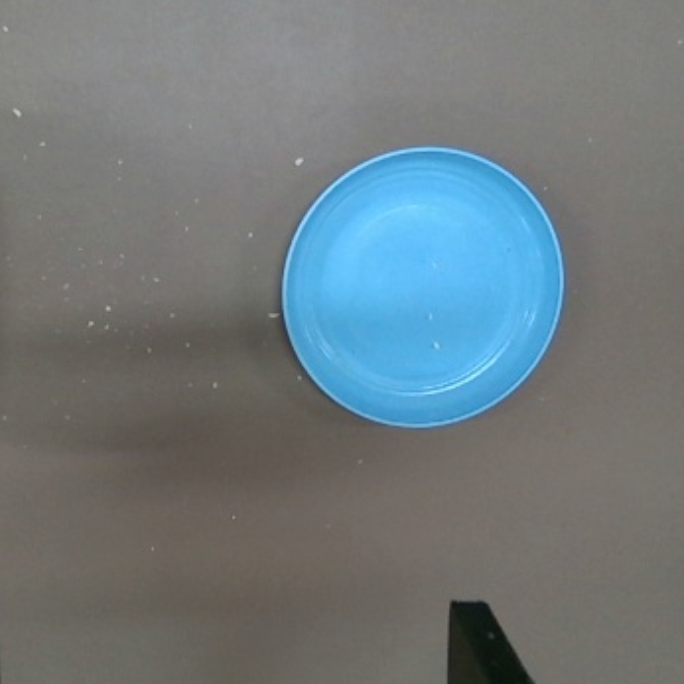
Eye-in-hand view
To line up with the gripper, the blue plate at pixel 422,265 should be shifted sideways, as seen in the image, to the left.
The vertical direction in the image that takes the gripper away from the blue plate at pixel 422,265 is down.
